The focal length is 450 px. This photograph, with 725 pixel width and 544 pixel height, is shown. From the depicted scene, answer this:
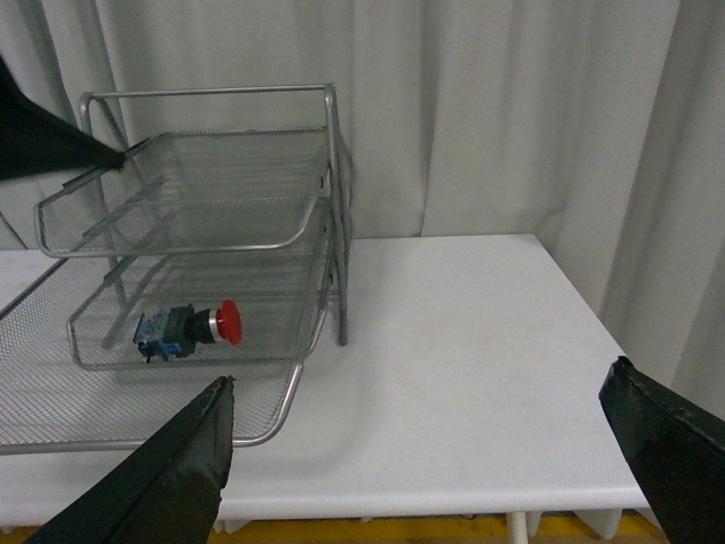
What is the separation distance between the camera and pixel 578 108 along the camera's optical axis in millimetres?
643

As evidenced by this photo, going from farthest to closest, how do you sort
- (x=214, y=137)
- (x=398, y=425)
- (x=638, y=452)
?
(x=214, y=137) → (x=398, y=425) → (x=638, y=452)

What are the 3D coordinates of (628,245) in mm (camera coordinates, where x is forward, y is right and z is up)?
(743, 440, 53)

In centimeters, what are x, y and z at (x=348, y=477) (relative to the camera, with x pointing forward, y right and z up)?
(38.0, -1.2, -16.9)

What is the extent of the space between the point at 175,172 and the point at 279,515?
51.0 cm

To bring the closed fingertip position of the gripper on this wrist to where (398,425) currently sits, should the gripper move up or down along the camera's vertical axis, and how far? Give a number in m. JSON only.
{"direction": "down", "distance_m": 0.118}

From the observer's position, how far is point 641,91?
22.41 inches

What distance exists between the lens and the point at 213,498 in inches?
3.46

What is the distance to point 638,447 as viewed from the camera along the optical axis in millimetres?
88

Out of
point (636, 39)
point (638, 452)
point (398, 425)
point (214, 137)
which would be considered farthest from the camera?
point (214, 137)

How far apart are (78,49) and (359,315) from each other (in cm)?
49.7

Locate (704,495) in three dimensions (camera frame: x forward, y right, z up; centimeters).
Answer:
(7.3, 5.6, -3.6)

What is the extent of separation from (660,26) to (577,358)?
0.410 m

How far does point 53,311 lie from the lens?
420 mm

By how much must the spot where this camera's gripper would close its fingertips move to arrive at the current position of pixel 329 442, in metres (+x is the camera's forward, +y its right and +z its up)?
(0.311, -0.039, -0.128)

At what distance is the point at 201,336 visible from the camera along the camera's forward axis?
414 millimetres

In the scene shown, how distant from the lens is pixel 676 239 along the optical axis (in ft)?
2.250

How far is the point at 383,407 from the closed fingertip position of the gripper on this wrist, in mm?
362

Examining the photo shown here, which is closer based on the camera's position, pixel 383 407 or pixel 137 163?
pixel 383 407

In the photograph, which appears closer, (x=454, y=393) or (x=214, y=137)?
(x=454, y=393)

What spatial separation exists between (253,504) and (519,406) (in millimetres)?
262

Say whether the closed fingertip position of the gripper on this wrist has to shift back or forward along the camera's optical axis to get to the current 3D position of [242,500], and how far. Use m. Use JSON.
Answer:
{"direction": "forward", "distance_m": 0.264}

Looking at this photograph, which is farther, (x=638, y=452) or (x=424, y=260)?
(x=424, y=260)

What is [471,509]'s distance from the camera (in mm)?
362

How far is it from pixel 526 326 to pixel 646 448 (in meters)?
0.489

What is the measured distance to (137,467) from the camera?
72 mm

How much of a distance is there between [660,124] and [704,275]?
0.761 feet
